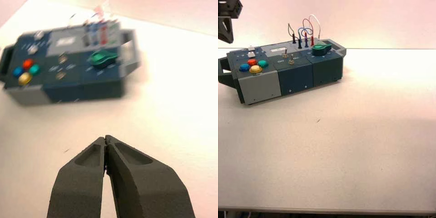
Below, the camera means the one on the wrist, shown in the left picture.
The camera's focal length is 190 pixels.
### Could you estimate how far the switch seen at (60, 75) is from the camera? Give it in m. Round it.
0.48

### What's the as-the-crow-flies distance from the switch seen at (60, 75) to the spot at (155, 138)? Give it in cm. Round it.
28

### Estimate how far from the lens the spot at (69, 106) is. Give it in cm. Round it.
54

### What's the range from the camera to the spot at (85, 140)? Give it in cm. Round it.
49

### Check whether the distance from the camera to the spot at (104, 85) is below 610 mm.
Yes.

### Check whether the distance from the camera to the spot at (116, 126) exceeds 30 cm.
Yes.

